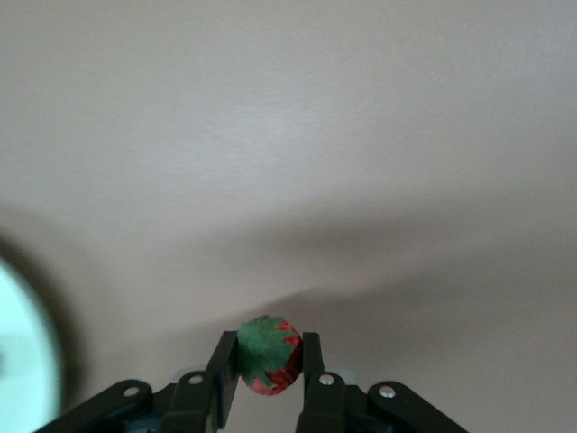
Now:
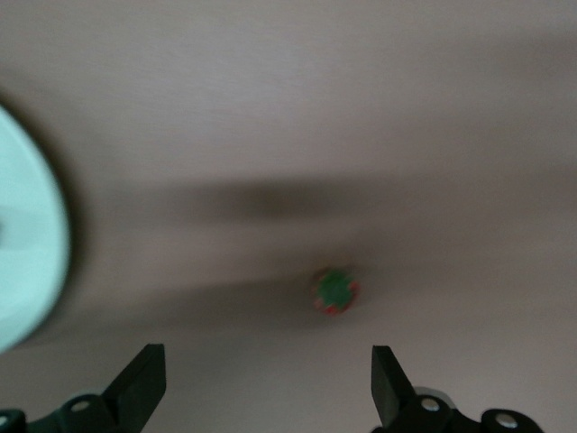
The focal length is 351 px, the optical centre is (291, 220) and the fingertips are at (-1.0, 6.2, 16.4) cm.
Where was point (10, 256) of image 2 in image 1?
[12, 385]
